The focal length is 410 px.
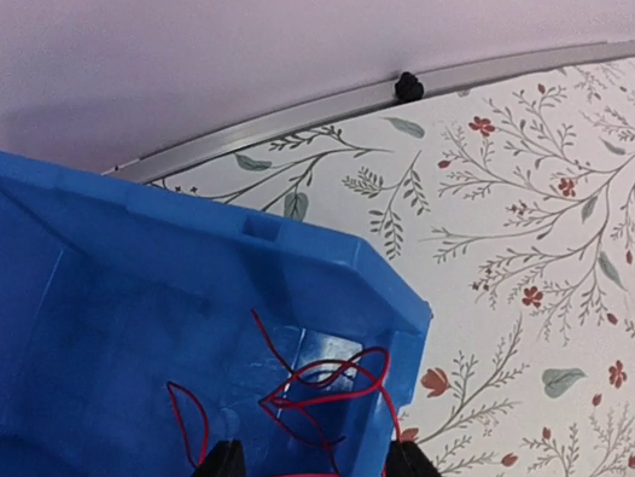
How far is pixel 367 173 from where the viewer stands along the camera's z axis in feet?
0.848

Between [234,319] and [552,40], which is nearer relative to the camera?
[234,319]

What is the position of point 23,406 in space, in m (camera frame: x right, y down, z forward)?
(-0.186, 0.105, 0.199)

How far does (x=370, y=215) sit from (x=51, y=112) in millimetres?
210

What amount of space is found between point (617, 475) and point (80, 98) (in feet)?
1.334

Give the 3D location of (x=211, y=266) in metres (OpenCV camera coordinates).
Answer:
(-0.043, 0.011, 0.162)

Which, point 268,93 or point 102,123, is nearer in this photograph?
point 102,123

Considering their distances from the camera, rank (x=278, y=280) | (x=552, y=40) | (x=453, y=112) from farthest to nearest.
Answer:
(x=552, y=40) → (x=453, y=112) → (x=278, y=280)

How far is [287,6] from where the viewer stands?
0.216 metres

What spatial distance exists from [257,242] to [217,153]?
0.166 metres

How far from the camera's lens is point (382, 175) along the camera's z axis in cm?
25.8

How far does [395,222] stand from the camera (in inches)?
9.66

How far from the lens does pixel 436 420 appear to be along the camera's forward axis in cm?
20.1

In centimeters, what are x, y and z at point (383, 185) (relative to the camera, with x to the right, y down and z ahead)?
(4.1, -3.3, 25.5)

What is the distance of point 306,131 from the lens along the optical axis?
272mm

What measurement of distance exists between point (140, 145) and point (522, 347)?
0.936 feet

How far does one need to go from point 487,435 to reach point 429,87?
245 mm

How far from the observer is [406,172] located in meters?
0.259

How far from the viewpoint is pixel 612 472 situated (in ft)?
0.592

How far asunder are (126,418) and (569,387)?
0.851 ft

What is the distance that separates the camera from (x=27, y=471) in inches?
6.29

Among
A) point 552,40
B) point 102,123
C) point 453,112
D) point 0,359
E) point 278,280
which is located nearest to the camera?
point 278,280
